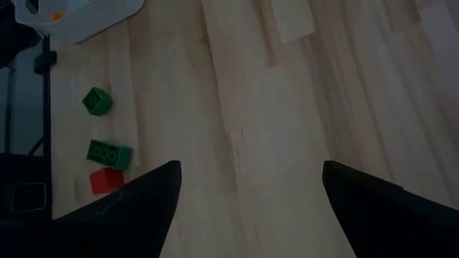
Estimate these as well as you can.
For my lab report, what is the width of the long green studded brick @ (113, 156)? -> It's about 3.1 centimeters across.
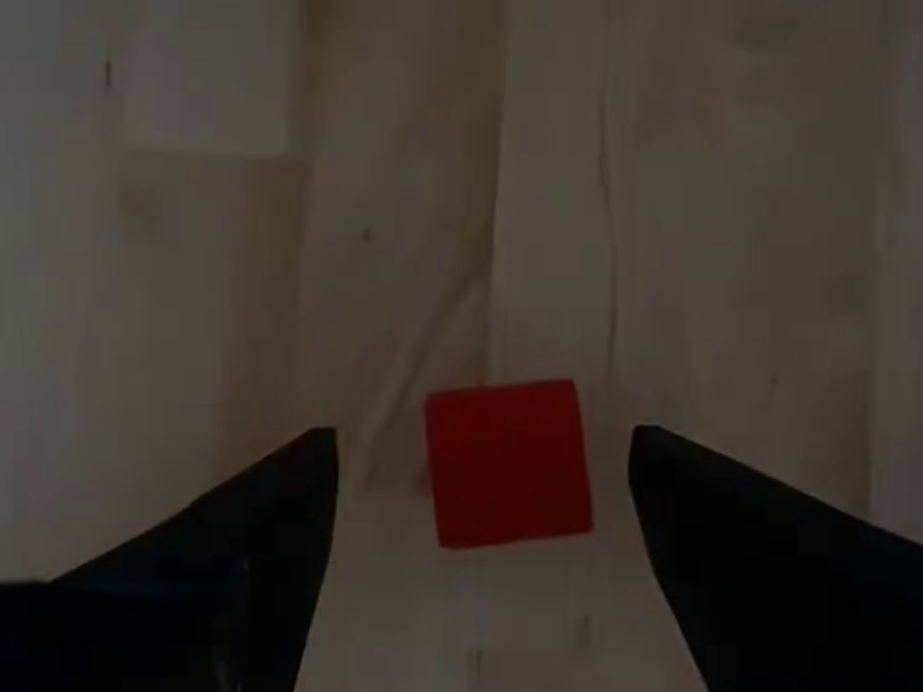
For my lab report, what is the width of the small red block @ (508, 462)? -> It's about 2.8 centimeters across.
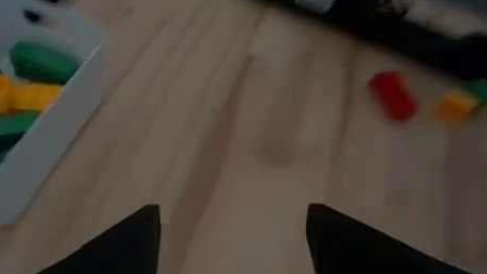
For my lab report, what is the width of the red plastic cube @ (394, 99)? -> It's about 3.6 centimeters across.
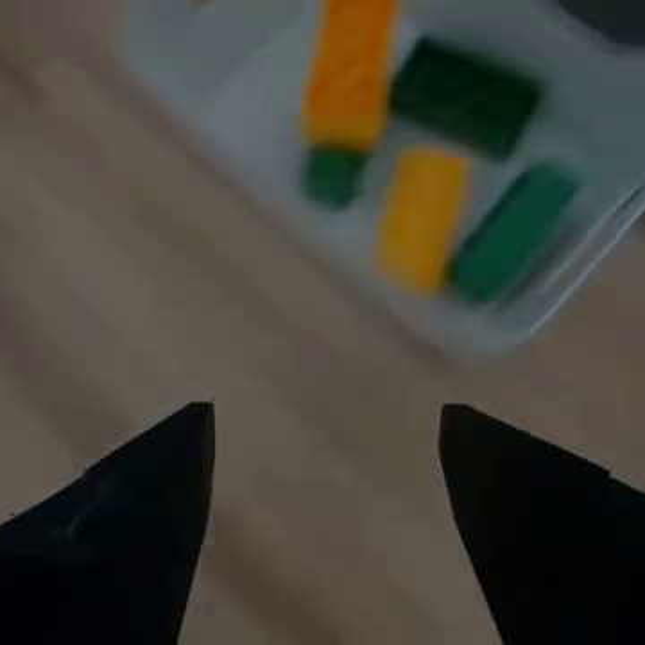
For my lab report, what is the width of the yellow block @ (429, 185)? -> It's about 3.1 centimeters across.
